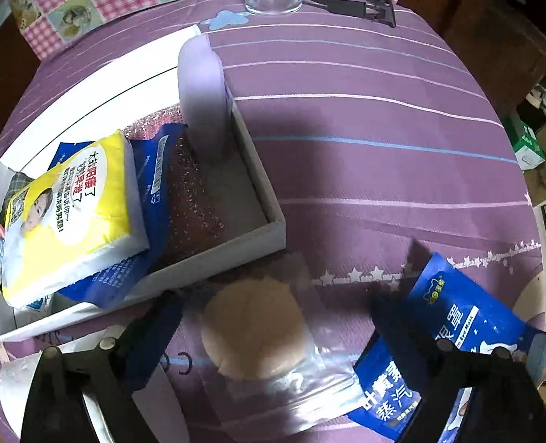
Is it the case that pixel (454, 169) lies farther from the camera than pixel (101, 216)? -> Yes.
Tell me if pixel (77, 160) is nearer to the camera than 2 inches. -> No.
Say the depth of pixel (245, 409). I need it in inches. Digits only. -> 3.7
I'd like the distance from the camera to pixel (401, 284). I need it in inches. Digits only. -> 4.4
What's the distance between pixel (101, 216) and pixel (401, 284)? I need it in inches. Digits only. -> 5.8
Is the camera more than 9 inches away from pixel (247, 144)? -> No.
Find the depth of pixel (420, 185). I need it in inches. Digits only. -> 5.1
